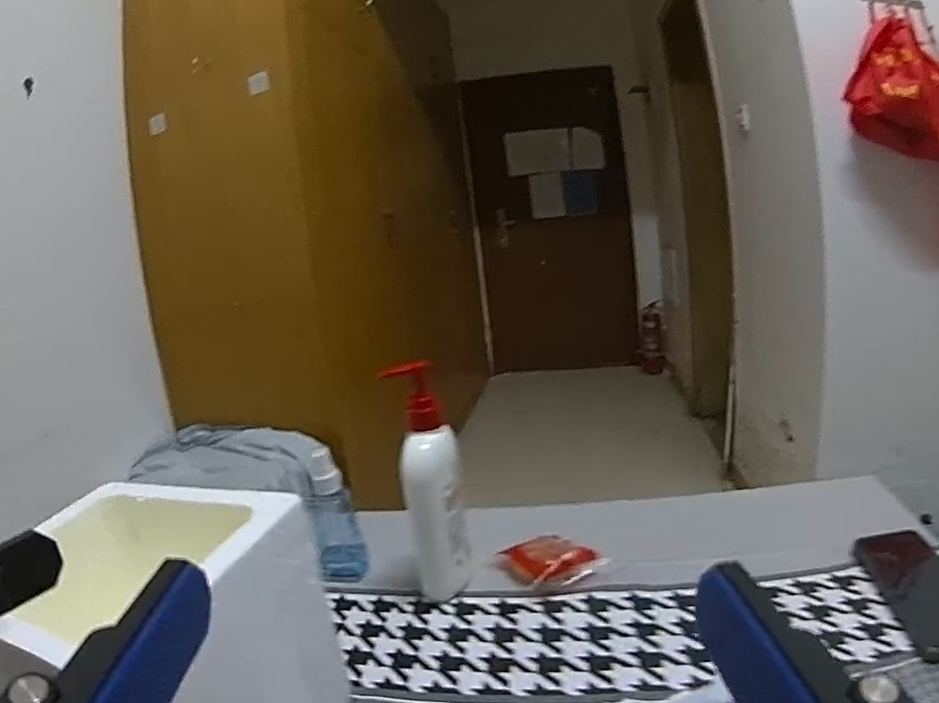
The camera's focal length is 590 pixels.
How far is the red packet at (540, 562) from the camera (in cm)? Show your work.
Physical size ≈ 8.6 cm
Opposite edges: (502, 569), (599, 553)
Apparent size = √((599 − 502)² + (569 − 553)²) = 98 px
Distance from the camera = focal length × physical size ÷ apparent size = 590 × 8.6 ÷ 98 = 51.8 cm
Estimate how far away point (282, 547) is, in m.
0.31
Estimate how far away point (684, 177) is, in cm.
250.7
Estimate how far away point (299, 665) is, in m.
0.31
